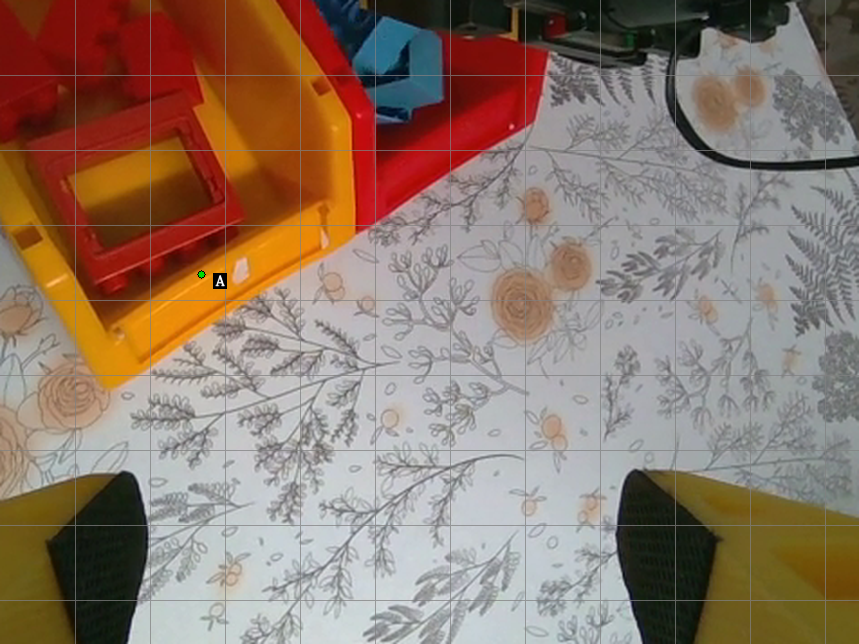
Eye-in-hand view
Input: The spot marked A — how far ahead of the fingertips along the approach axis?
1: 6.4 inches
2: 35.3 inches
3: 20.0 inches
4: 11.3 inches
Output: 1
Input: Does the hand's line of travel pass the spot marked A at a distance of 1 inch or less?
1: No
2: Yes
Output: 1
